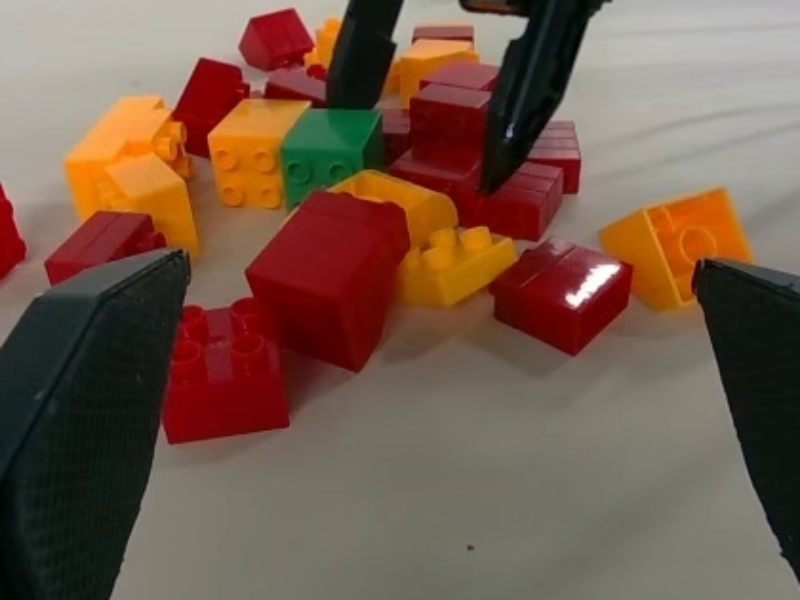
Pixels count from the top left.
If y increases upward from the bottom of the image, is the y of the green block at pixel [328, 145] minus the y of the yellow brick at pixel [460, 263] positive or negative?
positive
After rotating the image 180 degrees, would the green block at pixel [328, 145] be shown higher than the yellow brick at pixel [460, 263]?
no
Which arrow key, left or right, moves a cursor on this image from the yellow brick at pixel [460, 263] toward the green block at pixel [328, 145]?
left
